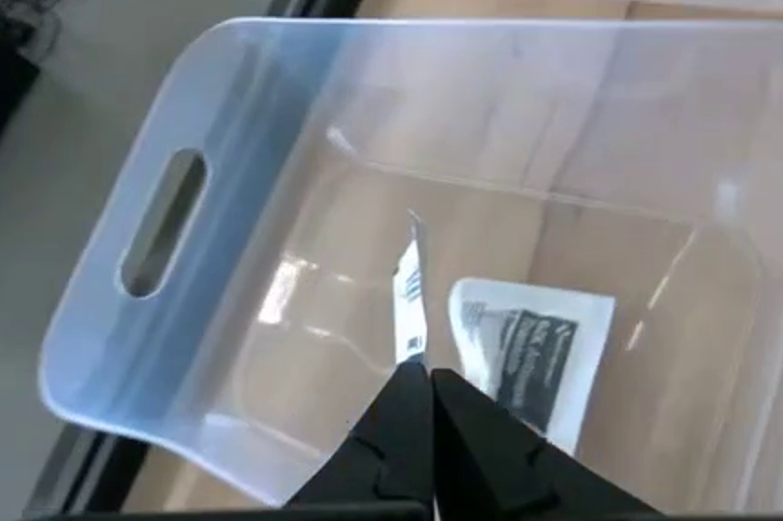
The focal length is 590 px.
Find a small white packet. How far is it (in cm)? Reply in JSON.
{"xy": [529, 329], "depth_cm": 19.0}
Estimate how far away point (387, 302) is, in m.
0.23
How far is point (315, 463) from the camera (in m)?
0.22
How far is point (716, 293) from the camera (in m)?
0.18
